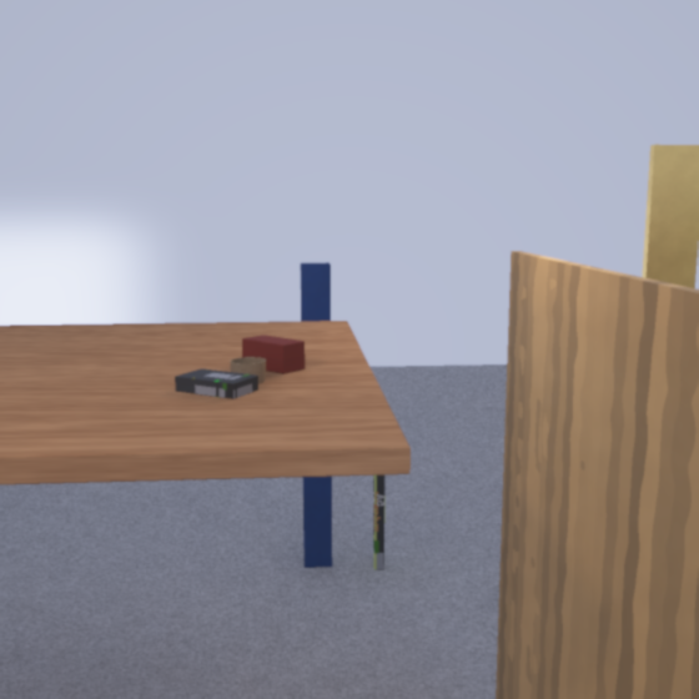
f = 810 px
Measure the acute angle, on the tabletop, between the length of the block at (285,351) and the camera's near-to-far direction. 49 deg.
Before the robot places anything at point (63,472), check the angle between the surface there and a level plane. 90 deg.
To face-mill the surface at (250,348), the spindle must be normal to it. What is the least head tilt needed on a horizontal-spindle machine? 0 deg.
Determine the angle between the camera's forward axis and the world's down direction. 80 deg.
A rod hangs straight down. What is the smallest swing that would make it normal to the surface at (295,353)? 90 deg.
